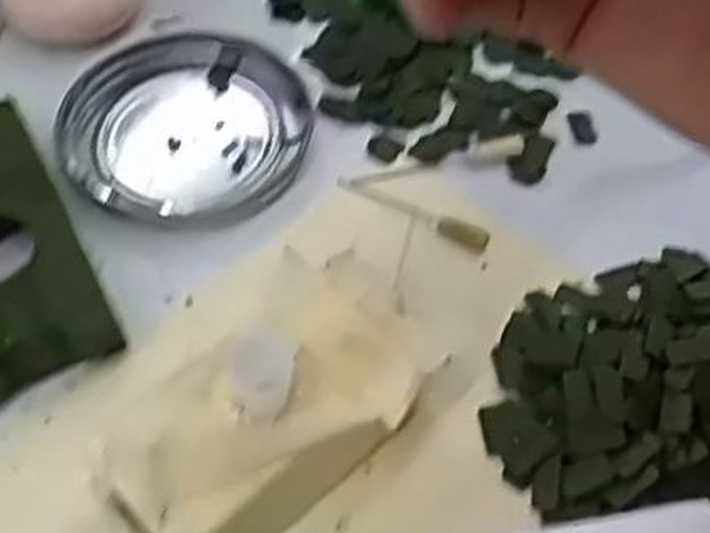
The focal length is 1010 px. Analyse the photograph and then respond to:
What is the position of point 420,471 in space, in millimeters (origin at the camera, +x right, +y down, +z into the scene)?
(16, 52, 257)

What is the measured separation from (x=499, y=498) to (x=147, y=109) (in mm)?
168

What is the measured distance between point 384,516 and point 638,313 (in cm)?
8.9

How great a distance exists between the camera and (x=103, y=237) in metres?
0.295

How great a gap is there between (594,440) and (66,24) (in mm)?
218

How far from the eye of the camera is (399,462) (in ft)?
0.850

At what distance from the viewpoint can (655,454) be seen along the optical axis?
0.249m

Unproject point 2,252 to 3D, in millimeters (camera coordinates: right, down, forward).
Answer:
(-96, -4, 271)

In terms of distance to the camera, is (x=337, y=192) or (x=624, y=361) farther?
(x=337, y=192)

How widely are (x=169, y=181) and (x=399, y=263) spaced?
0.077m

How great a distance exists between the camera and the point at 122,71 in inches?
13.23

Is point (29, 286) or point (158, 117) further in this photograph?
point (158, 117)

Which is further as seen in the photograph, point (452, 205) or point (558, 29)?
point (452, 205)

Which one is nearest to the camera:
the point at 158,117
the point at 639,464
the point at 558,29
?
the point at 558,29

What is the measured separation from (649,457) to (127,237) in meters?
0.156

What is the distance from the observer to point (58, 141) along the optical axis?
31.6 cm

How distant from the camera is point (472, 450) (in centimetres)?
26.0

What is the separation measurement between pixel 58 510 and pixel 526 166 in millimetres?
169

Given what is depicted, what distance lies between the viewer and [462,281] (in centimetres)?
29.1

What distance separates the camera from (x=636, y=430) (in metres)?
0.252

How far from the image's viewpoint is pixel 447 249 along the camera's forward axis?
29.7 cm

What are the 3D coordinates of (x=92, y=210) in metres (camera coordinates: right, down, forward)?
(-0.078, -0.017, 0.299)

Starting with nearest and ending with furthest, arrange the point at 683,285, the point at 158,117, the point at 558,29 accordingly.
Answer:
the point at 558,29, the point at 683,285, the point at 158,117
